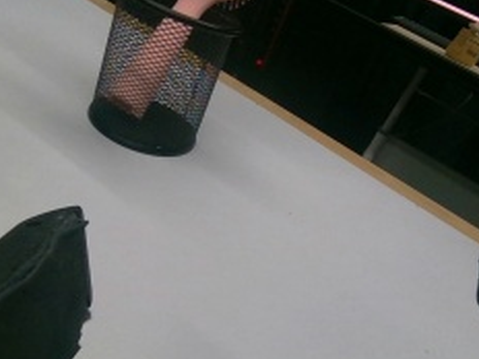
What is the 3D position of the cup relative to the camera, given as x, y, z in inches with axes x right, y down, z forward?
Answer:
(-2.0, -3.6, 11.1)
